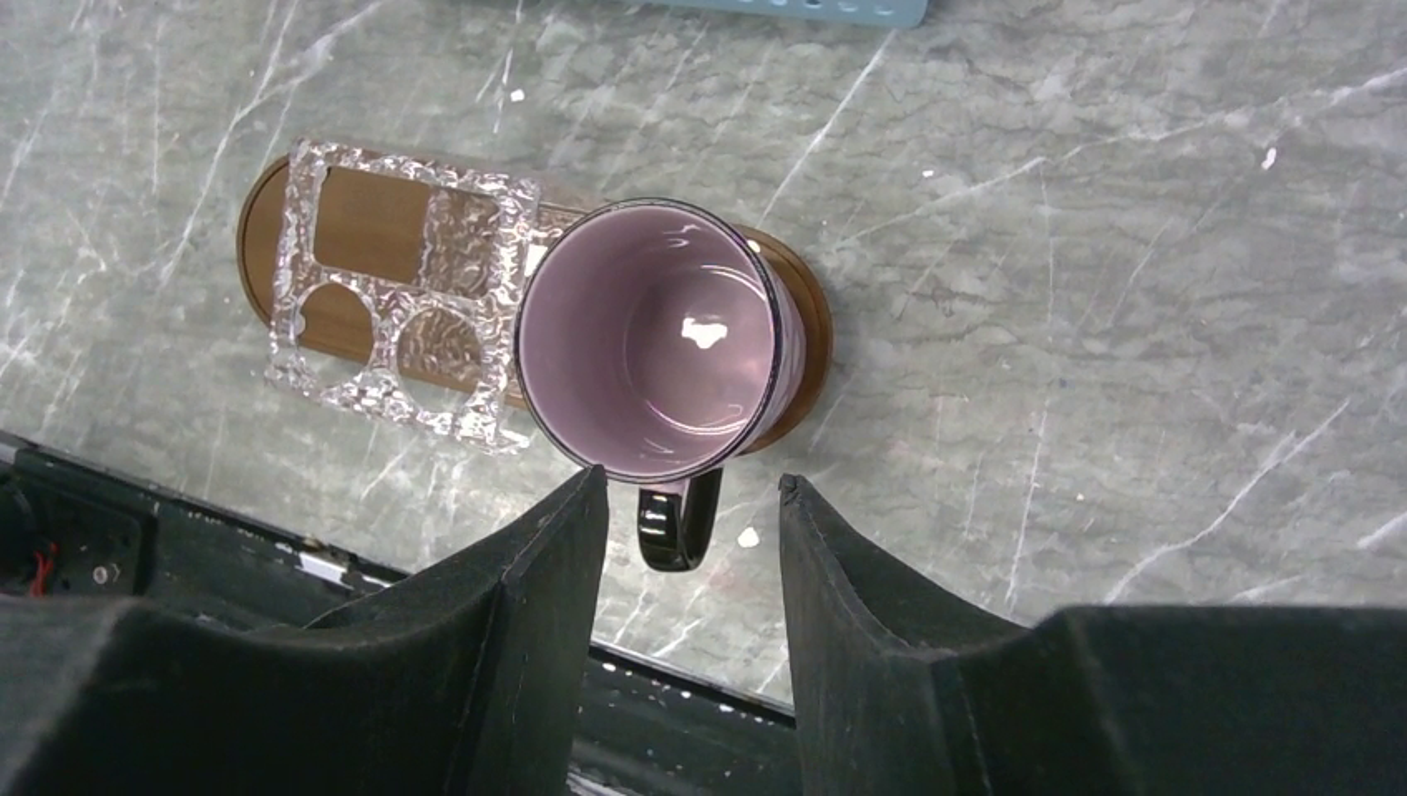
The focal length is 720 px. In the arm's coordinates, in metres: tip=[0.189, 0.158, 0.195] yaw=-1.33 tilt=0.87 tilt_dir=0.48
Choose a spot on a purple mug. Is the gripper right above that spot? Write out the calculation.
Purple mug: at (661, 335)
Spot straight below the gripper: (816, 422)
Offset right in the picture ≈ -0.062 m
Offset up in the picture ≈ 0.039 m
Picture right, in the arm's axes = (cos(yaw), sin(yaw)) = (cos(-1.33), sin(-1.33)) = (0.238, -0.971)
Picture up, in the arm's axes = (-sin(yaw), cos(yaw)) = (0.971, 0.238)
Move = offset right * picture right + offset up * picture up = -0.062 * (0.238, -0.971) + 0.039 * (0.971, 0.238) = (0.023, 0.069) m
Target = tip + move = (0.189, 0.158) + (0.023, 0.069) = (0.212, 0.227) m
Distance to move = sqrt(0.023^2 + 0.069^2) = 0.073 m
Lined up (within 0.02 m)? 0.073 >= 0.02, so no
